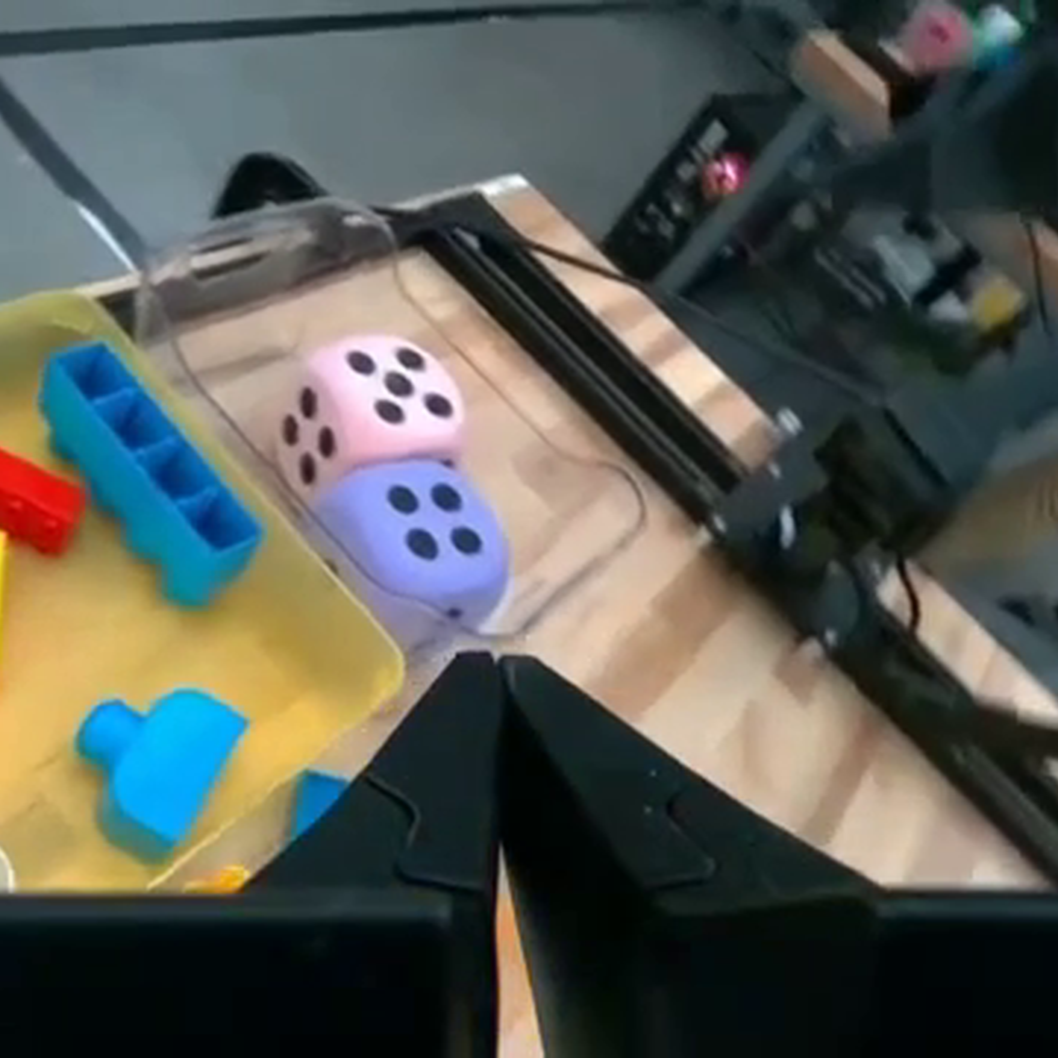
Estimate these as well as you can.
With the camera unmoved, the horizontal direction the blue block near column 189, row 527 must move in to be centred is right.
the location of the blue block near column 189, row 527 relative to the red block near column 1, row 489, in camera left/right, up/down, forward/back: 8.1 centimetres to the right, 1.7 centimetres down and 1.1 centimetres forward
